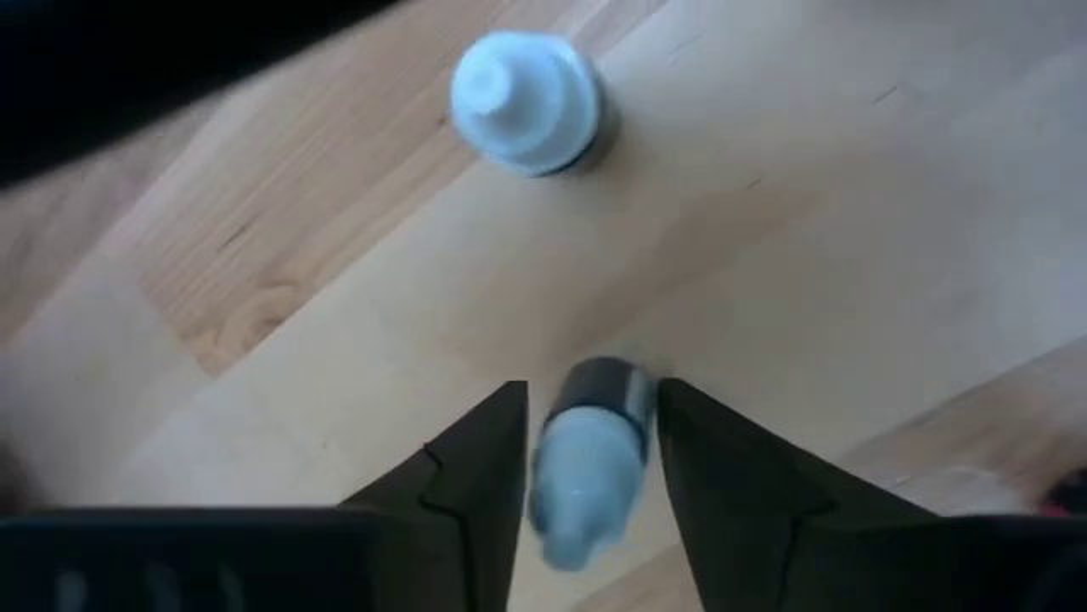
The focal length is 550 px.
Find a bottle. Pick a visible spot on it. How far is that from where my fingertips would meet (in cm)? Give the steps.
Where the fingertips would meet: pixel (598, 407), depth: about 11.0 cm
Bottle: pixel (590, 458), depth: about 8.4 cm
Ahead = object depth - fingertip depth = 8.4 - 11.0 = -2.6 cm
Right of the fingertips: about -0.4 cm
Down from the fingertips: about 0.3 cm
Distance = sqrt(ahead^2 + right^2 + down^2) = sqrt((-2.6)^2 + (-0.4)^2 + 0.3^2) = 2.6 cm
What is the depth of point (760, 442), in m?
0.076
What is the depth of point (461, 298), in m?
0.118
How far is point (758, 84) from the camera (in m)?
0.094
